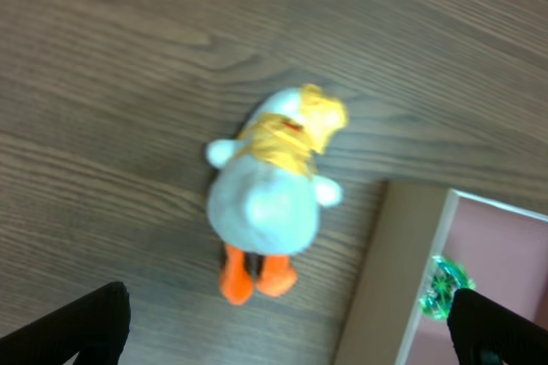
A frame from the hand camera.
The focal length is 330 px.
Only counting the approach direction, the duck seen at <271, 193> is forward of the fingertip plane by 0.108 meters.
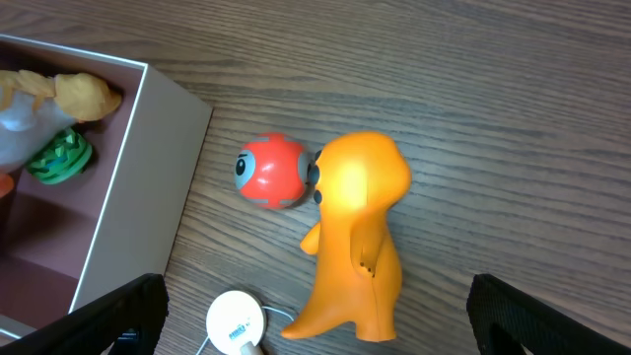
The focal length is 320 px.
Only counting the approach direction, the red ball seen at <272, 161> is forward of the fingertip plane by 0.138 meters.
